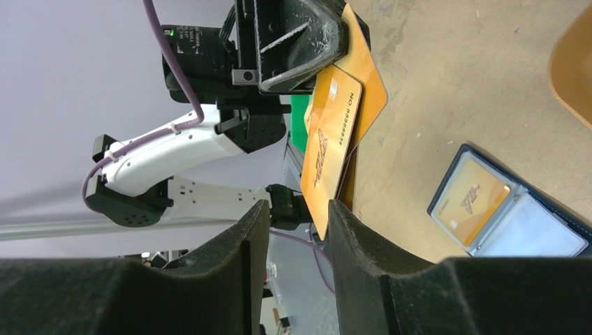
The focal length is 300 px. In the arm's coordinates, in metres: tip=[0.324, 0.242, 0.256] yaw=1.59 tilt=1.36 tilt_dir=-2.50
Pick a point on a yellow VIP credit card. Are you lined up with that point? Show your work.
Yellow VIP credit card: pixel (331, 112)
Spot straight below the gripper: (591, 193)
Error right in the picture ~ 0.005 m (measured in the arm's xy plane; from this camera angle, the point appears left of the landing spot)
Error up in the picture ~ 0.046 m
Picture right, in the arm's axes = (cos(yaw), sin(yaw)) = (cos(1.59), sin(1.59)) = (-0.019, 1.000)
Picture up, in the arm's axes = (-sin(yaw), cos(yaw)) = (-1.000, -0.019)
Move = error right * picture right + error up * picture up = 0.005 * (-0.019, 1.000) + 0.046 * (-1.000, -0.019) = (-0.046, 0.004) m
New position = tip + move = (0.324, 0.242) + (-0.046, 0.004) = (0.278, 0.246) m
Length of the move = sqrt((-0.046)**2 + 0.004**2) = 0.046 m
Lined up (within 0.02 m)? 0.046 >= 0.02, so no
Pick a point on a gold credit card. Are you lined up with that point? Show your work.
Gold credit card: pixel (471, 199)
Spot straight below the gripper: (591, 193)
Error right in the picture ~ -0.096 m
Error up in the picture ~ -0.010 m
Picture right, in the arm's axes = (cos(yaw), sin(yaw)) = (cos(1.59), sin(1.59)) = (-0.019, 1.000)
Picture up, in the arm's axes = (-sin(yaw), cos(yaw)) = (-1.000, -0.019)
Move = error right * picture right + error up * picture up = -0.096 * (-0.019, 1.000) + (-0.010) * (-1.000, -0.019) = (0.012, -0.096) m
New position = tip + move = (0.324, 0.242) + (0.012, -0.096) = (0.336, 0.146) m
Length of the move = sqrt(0.012**2 + (-0.096)**2) = 0.097 m
Lined up (within 0.02 m)? 0.097 >= 0.02, so no
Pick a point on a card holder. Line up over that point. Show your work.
Card holder: pixel (523, 195)
Spot straight below the gripper: (591, 193)
Error right in the picture ~ -0.045 m
Error up in the picture ~ -0.003 m
Picture right, in the arm's axes = (cos(yaw), sin(yaw)) = (cos(1.59), sin(1.59)) = (-0.019, 1.000)
Picture up, in the arm's axes = (-sin(yaw), cos(yaw)) = (-1.000, -0.019)
Move = error right * picture right + error up * picture up = -0.045 * (-0.019, 1.000) + (-0.003) * (-1.000, -0.019) = (0.004, -0.045) m
New position = tip + move = (0.324, 0.242) + (0.004, -0.045) = (0.328, 0.197) m
Length of the move = sqrt(0.004**2 + (-0.045)**2) = 0.045 m
Lined up before the move (within 0.02 m)? 0.045 >= 0.02, so no
